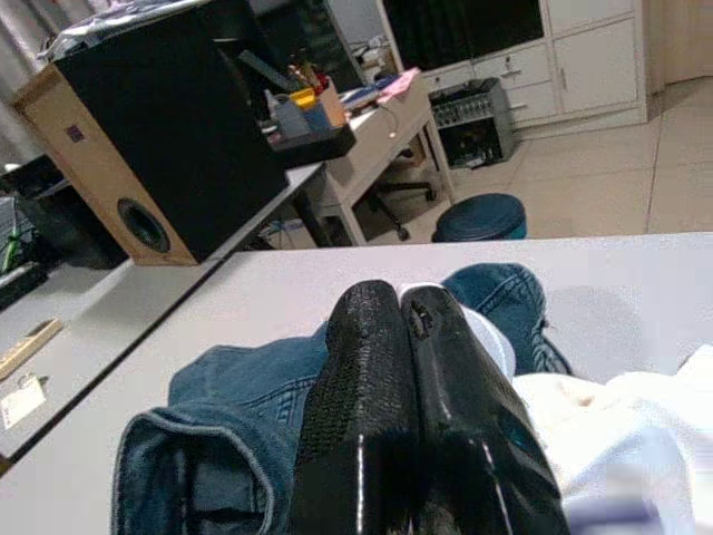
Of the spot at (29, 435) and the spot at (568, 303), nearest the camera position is the spot at (568, 303).
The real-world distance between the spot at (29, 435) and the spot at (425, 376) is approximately six hundred seventy-four millimetres.
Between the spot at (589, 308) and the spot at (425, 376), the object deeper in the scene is the spot at (589, 308).
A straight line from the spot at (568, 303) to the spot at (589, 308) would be eighteen millimetres long.
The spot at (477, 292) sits three hundred twenty-six millimetres from the camera.
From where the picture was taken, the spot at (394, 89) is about one thousand two hundred thirty millimetres away.
